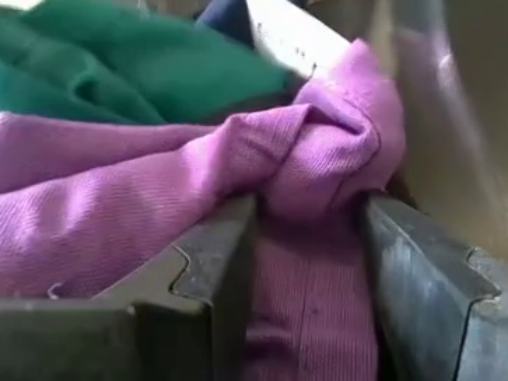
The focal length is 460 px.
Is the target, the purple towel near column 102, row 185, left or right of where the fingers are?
left
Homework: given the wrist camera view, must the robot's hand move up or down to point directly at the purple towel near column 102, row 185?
up
